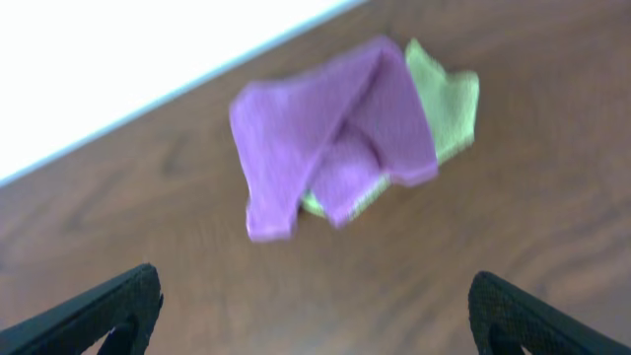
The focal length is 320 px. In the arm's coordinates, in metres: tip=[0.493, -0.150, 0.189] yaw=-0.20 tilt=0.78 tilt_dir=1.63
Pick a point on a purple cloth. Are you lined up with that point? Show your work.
Purple cloth: at (331, 129)
Going straight down, the gripper lands at: (369, 287)
Error right in the image ≈ -0.020 m
Error up in the image ≈ 0.123 m
Image right, in the arm's axes = (cos(yaw), sin(yaw)) = (cos(-0.20), sin(-0.20)) = (0.980, -0.199)
Image up, in the arm's axes = (-sin(yaw), cos(yaw)) = (0.199, 0.980)
Move = error right × image right + error up × image up = -0.020 × (0.980, -0.199) + 0.123 × (0.199, 0.980) = (0.005, 0.125) m
Goal = tip + move = (0.493, -0.150) + (0.005, 0.125) = (0.498, -0.025) m
Distance to move = √(0.005² + 0.125²) = 0.125 m
Lined up (within 0.02 m)? 0.125 ≥ 0.02, so no
